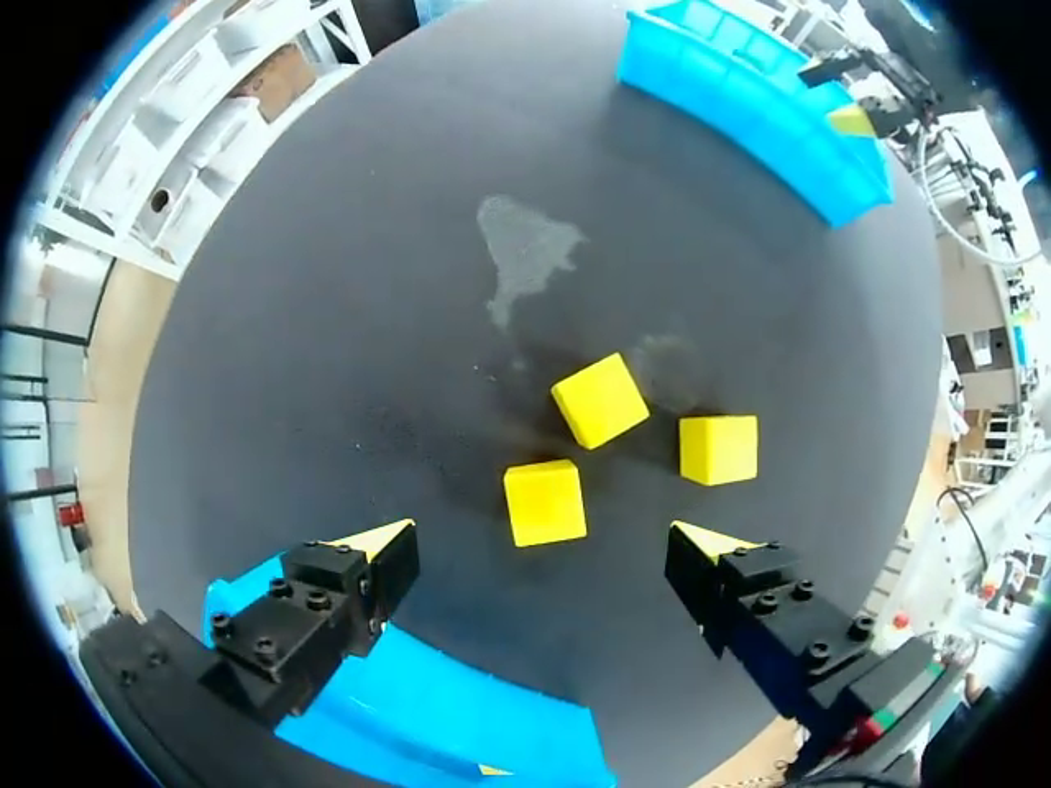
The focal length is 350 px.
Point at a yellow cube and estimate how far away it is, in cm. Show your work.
Position in the image: (600, 401)
Edge pixels: (567, 420), (634, 384)
Span in the image = sqrt((634 - 567)^2 + (420 - 384)^2) = 76 px
True span: about 3.1 cm
Depth = focal length * true span / span in the image = 350 * 3.1 / 76 = 14.3 cm
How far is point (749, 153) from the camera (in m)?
0.179
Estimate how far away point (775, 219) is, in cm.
18.1
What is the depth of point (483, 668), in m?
0.159
